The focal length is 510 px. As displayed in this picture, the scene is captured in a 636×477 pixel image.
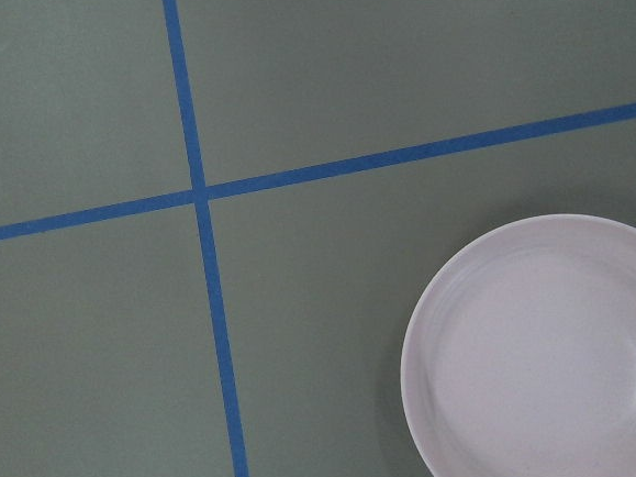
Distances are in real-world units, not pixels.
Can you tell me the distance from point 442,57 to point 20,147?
1.037 feet

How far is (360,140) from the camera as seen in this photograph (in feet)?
1.170

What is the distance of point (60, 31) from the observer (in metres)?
0.385

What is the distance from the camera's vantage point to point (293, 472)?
35.2 centimetres

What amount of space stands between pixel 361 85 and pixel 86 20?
21.4cm

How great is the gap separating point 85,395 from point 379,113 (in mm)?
290

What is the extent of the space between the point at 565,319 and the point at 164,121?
31.0 centimetres

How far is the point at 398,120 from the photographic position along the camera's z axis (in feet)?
1.162

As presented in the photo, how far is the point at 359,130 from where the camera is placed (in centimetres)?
35.7

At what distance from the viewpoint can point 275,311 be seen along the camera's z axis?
1.175 feet

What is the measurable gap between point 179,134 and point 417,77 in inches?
6.89

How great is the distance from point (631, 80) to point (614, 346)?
17.8 cm

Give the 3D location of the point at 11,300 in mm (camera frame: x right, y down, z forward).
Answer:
(-225, 46, 379)

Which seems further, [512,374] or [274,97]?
[274,97]

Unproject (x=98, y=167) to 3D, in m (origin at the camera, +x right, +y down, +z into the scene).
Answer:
(-0.161, -0.052, 0.377)

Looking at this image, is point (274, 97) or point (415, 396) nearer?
point (415, 396)

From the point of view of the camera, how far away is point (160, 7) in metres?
0.377

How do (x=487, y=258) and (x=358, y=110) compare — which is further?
(x=358, y=110)

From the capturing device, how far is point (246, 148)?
1.198 ft

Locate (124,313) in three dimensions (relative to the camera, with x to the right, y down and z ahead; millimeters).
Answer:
(-139, 54, 370)

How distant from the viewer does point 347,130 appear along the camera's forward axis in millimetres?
358
